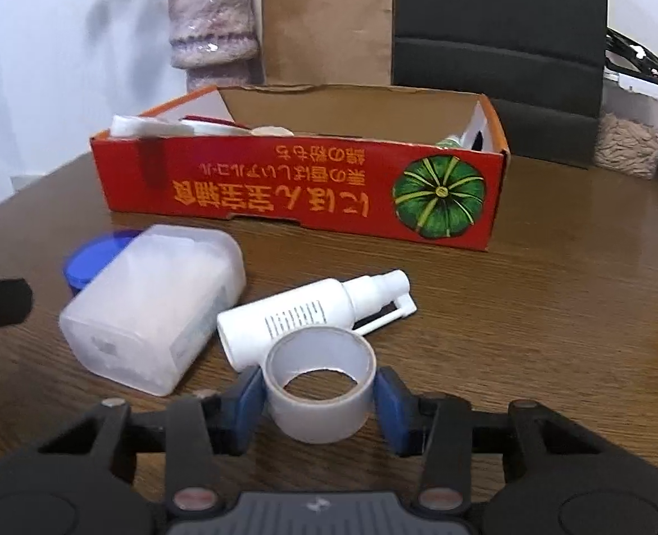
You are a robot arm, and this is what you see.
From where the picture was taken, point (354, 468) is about 149 millimeters away.
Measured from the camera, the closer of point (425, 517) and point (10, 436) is point (425, 517).
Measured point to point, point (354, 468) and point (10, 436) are 168 millimeters apart.
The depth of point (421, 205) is 269 millimeters.
